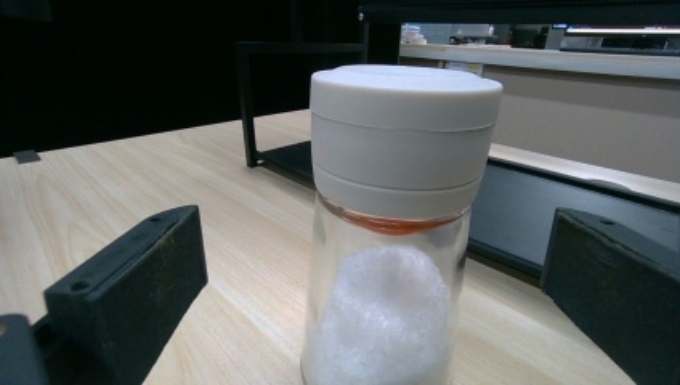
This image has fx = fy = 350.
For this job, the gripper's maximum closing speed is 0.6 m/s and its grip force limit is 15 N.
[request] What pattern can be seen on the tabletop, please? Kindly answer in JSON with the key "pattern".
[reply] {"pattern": "wood grain"}
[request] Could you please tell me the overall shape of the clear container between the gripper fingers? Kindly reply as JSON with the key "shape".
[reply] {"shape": "cylindrical"}
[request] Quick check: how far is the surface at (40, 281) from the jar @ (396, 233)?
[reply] Roughly 25.4 cm
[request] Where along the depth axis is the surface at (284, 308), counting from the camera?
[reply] Roughly 21.3 cm
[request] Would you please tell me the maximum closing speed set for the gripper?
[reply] The gripper's maximum closing speed is set to 0.6 m/s.
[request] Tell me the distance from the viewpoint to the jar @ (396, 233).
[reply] Roughly 10.2 cm
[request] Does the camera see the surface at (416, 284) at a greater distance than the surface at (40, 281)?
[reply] No
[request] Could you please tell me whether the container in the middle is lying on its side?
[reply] No, it's upright.
